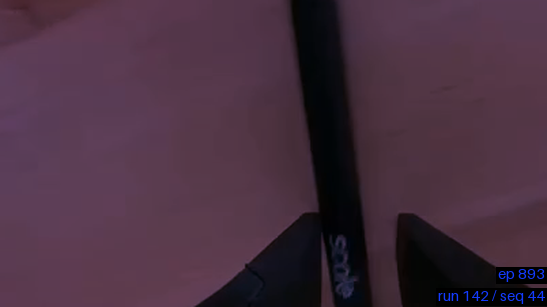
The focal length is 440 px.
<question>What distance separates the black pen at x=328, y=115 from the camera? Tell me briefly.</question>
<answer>It's 9.7 centimetres away.</answer>
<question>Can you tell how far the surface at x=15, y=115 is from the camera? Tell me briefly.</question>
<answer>The surface at x=15, y=115 sits about 11.4 centimetres away.</answer>
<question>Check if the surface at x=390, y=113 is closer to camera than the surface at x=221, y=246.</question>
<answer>Yes.</answer>
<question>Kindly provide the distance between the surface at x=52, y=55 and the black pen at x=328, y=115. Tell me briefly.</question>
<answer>Just about 6.4 centimetres.</answer>
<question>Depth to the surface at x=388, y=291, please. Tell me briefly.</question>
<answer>Roughly 12.1 centimetres from the viewpoint.</answer>
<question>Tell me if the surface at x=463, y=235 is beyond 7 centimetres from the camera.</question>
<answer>Yes.</answer>
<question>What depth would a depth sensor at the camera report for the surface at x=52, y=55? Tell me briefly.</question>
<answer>I'd say 10.6 centimetres.</answer>
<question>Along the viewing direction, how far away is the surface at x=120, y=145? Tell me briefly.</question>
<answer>Roughly 11.4 centimetres from the viewpoint.</answer>
